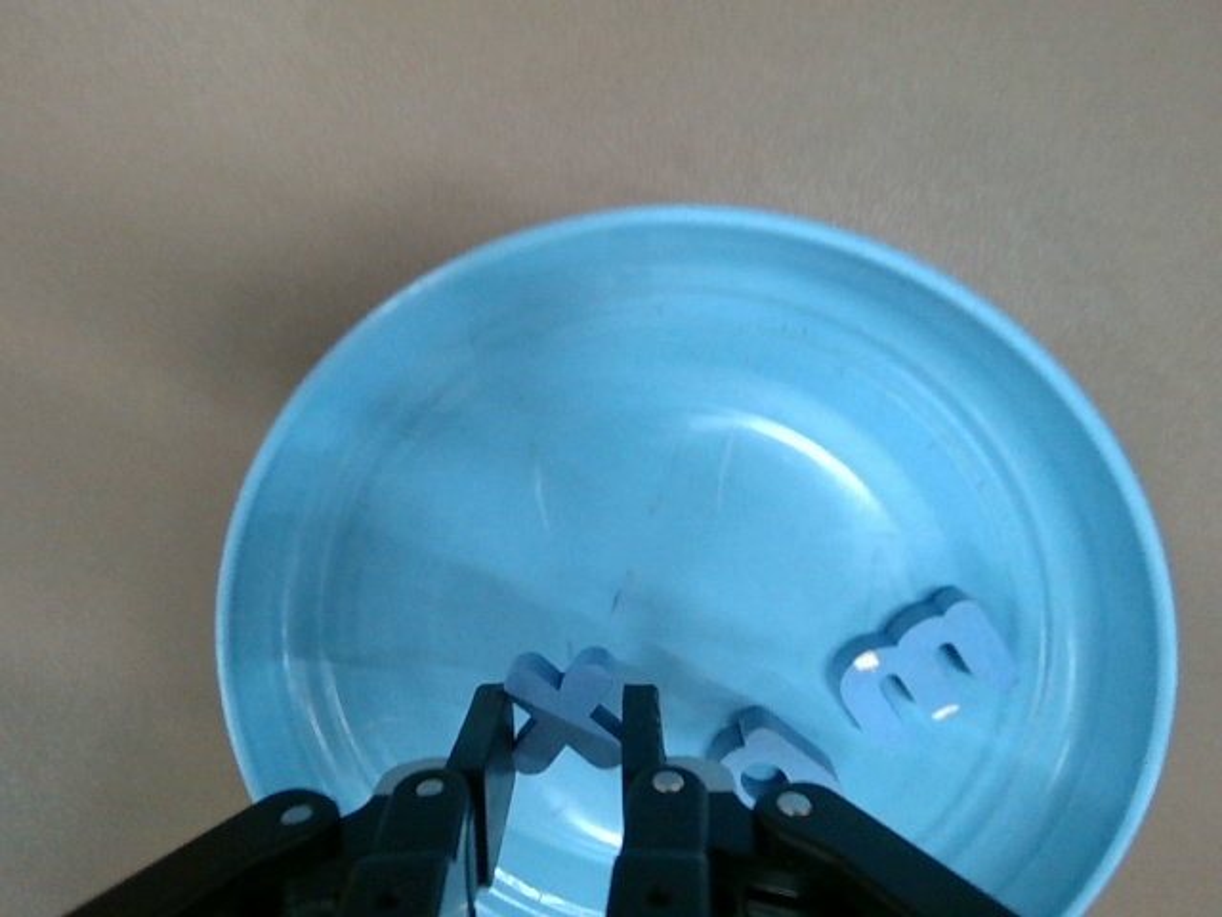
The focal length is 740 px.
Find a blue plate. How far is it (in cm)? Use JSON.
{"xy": [690, 440], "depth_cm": 16.2}
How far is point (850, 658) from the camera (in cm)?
16.5
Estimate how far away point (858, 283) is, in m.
0.14
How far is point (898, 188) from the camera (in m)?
0.15
